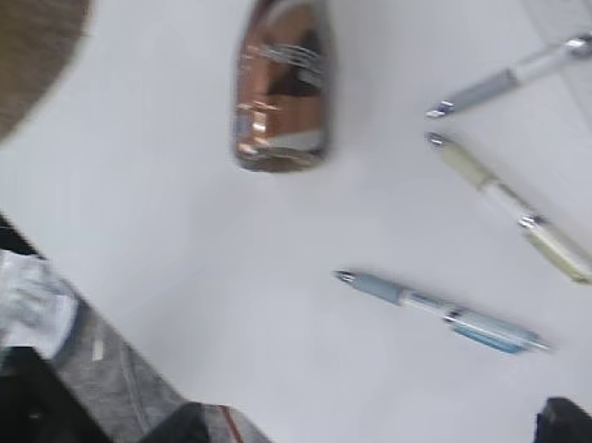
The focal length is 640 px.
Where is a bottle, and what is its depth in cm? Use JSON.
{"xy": [282, 87], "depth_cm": 39.5}
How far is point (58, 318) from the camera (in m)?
1.661
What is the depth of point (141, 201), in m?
0.540
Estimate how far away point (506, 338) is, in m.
0.352
